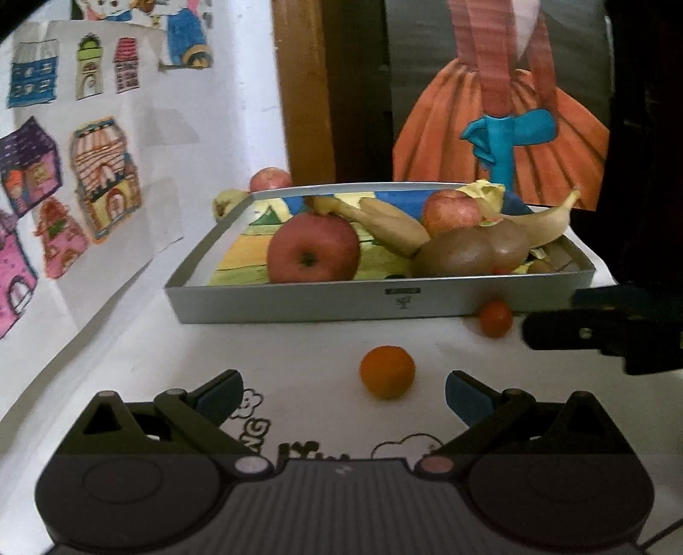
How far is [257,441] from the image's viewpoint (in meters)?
0.155

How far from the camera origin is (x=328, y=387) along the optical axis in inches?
7.29

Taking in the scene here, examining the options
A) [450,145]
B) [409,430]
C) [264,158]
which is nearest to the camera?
[409,430]

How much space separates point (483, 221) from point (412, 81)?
18.82 inches

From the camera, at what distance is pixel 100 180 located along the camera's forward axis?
0.197 m

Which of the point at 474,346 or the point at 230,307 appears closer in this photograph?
the point at 474,346

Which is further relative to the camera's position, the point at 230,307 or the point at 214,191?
the point at 214,191

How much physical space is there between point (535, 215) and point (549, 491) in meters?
0.282

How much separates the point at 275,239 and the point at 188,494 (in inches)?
7.45

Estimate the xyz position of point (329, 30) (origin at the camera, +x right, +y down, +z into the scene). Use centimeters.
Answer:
(-2.4, -46.0, 40.6)

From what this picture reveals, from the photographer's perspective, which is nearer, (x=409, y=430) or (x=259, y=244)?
(x=409, y=430)

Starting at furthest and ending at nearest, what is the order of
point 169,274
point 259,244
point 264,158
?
point 264,158
point 259,244
point 169,274

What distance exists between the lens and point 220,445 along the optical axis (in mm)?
65

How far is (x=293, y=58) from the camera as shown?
392mm

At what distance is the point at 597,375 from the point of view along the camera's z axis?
0.163 metres

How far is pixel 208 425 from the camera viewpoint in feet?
0.241

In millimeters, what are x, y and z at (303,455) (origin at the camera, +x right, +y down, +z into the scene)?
(-20, 82, 147)

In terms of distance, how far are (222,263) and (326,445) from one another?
0.774ft

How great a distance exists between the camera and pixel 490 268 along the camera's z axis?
0.219 m

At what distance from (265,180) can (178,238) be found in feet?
0.560

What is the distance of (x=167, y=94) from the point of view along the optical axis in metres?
0.265

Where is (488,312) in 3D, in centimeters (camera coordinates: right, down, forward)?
(10.0, 1.1, 20.3)

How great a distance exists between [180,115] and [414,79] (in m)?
0.508
